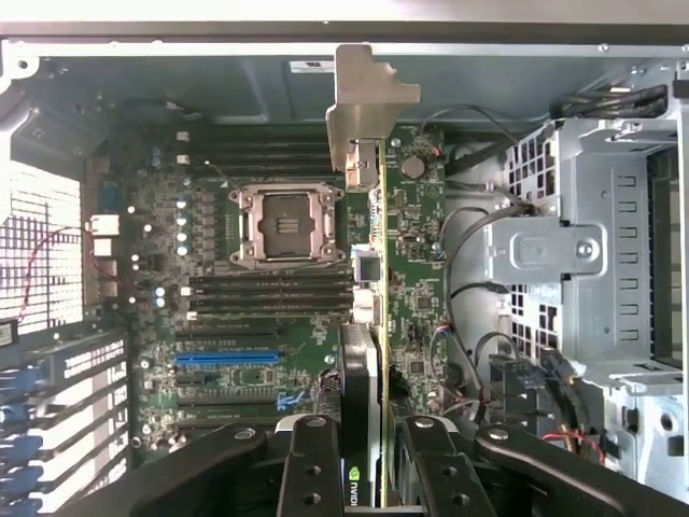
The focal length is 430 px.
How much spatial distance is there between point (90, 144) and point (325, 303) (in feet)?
0.735

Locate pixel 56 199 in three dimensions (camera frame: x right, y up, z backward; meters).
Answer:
(-0.211, 0.047, -0.308)

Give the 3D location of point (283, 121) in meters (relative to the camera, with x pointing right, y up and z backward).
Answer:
(-0.053, 0.125, -0.373)

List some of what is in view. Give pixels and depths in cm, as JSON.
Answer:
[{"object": "motherboard", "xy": [269, 322], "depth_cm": 37.9}, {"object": "silver bracket", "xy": [361, 101], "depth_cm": 12.7}, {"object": "blue-tabbed wall", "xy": [65, 409], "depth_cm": 28.4}, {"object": "gpu", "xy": [364, 354], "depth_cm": 14.0}]

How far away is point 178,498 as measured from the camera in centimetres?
7.9

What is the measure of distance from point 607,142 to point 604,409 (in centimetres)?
19.2

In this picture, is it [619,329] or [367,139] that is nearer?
[367,139]

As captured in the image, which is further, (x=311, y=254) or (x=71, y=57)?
(x=311, y=254)

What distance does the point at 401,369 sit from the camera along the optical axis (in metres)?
0.385

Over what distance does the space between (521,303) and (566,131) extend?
147 mm

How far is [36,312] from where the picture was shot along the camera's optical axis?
0.282 meters

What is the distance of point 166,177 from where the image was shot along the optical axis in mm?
377

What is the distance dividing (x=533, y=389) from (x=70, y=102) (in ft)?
1.250

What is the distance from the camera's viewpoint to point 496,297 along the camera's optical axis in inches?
15.79

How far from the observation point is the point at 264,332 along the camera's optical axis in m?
0.376

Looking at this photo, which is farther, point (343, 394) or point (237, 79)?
point (237, 79)

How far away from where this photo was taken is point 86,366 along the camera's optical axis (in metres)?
0.307

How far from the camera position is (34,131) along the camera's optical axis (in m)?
0.260
